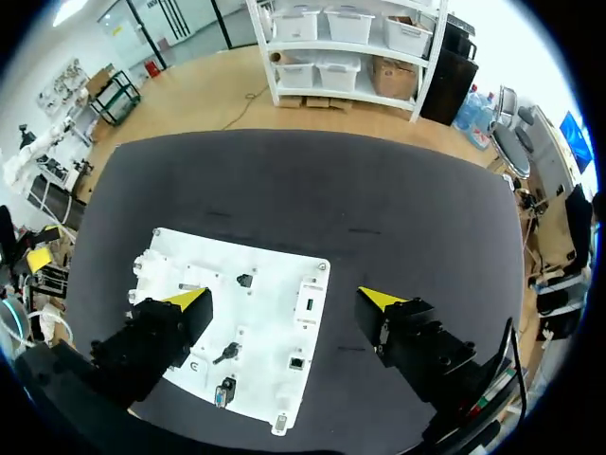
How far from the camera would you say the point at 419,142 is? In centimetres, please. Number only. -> 108.7
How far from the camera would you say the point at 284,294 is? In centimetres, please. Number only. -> 24.0
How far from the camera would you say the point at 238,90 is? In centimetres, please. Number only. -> 149.6
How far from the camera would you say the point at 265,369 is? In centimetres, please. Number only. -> 20.7
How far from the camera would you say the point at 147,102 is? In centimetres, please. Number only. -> 182.7
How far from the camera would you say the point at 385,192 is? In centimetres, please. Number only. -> 28.1
